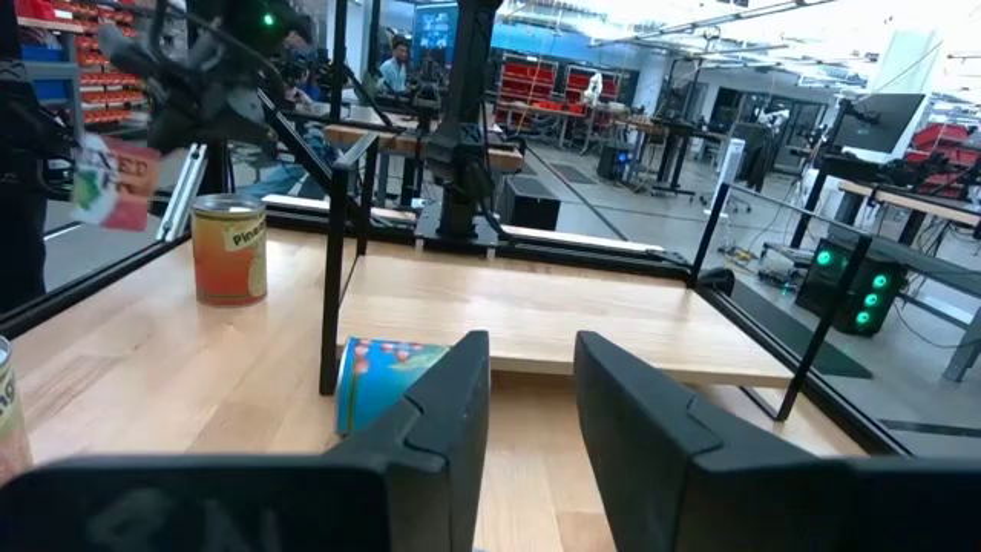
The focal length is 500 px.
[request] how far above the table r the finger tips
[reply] 189 mm.
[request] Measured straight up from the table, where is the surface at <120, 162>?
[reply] 119 mm.
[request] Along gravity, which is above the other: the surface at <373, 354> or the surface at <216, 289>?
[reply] The surface at <373, 354>.
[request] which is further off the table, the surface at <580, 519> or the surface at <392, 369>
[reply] The surface at <392, 369>.
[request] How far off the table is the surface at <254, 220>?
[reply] 88 mm.
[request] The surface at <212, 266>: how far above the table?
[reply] 42 mm.
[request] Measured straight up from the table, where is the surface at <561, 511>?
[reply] 0 mm.
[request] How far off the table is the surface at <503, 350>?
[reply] 42 mm.
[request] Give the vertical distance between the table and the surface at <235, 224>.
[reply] 86 mm.
